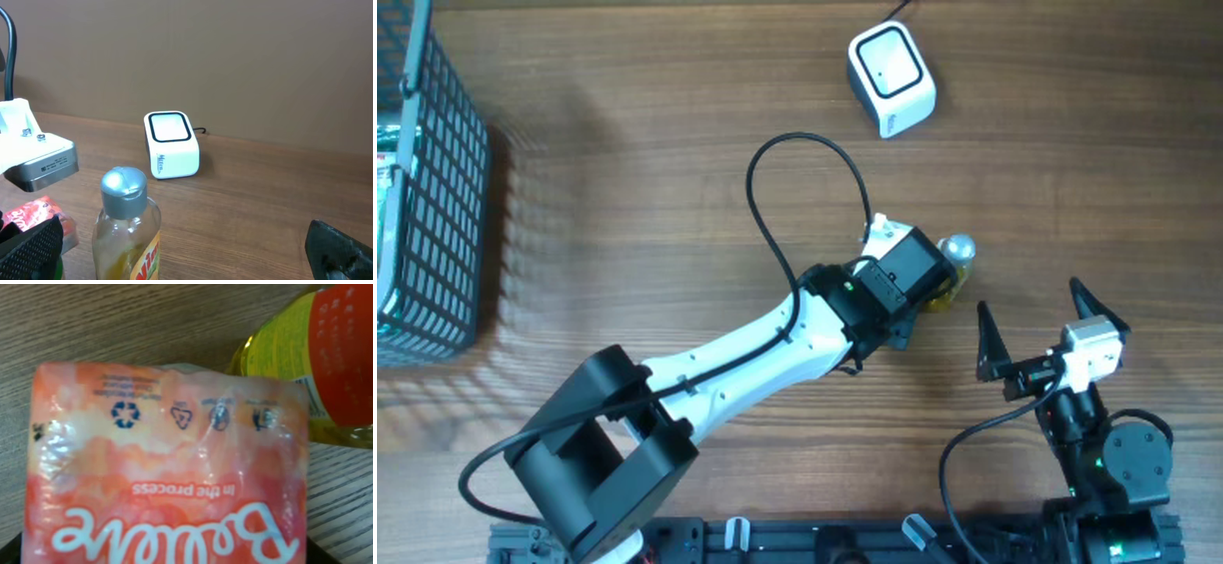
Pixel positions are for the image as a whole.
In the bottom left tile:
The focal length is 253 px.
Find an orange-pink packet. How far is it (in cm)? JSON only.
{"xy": [161, 470], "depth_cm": 4.6}
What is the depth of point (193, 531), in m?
0.05
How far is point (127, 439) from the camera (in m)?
0.05
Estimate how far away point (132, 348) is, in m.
0.15
